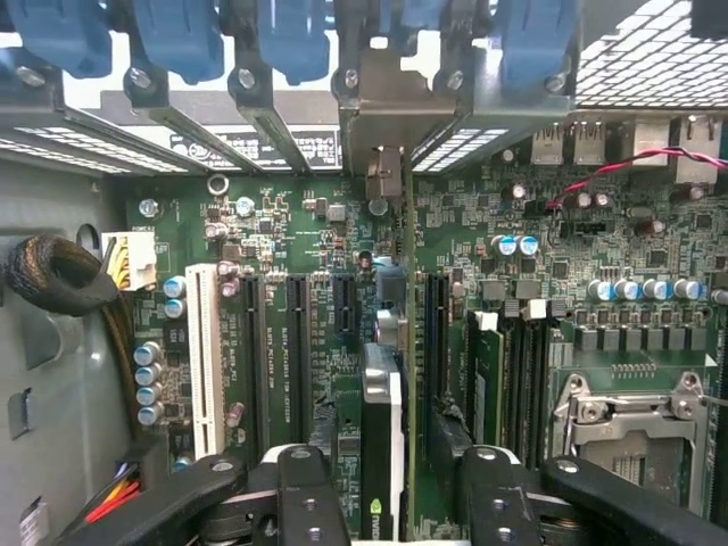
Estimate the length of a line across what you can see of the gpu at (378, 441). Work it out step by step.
Actual size: about 1.3 cm
Endpoints: (361, 441), (404, 441)
Size in pixels = 404 - 361 = 43 px
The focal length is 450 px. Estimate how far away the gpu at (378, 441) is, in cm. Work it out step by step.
Depth = focal length * actual size / size in pixels = 450 * 1.3 / 43 = 13.6 cm
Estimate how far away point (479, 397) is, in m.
0.194
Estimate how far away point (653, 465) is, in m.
0.214
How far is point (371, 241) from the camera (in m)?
0.200
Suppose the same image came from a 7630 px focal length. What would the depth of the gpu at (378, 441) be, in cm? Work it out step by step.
Depth = focal length * actual size / size in pixels = 7630 * 1.3 / 43 = 230.7 cm
